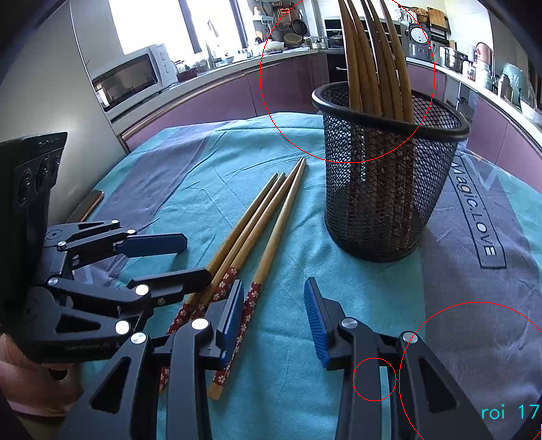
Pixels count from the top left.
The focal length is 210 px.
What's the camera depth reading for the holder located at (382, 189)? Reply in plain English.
About 3.6 inches from the camera.
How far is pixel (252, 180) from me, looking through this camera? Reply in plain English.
It's roughly 8.0 inches from the lens.
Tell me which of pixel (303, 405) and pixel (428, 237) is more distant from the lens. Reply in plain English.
I'd go with pixel (428, 237).
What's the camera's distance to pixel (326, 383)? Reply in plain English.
It's 3.4 inches away.
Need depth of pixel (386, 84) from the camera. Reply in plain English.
That's 3.8 inches.
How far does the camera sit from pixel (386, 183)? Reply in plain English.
Close to 3.4 inches.
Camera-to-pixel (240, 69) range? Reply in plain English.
Pixel (240, 69) sits about 31.5 inches away.
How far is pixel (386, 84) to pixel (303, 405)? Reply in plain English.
approx 7.9 inches
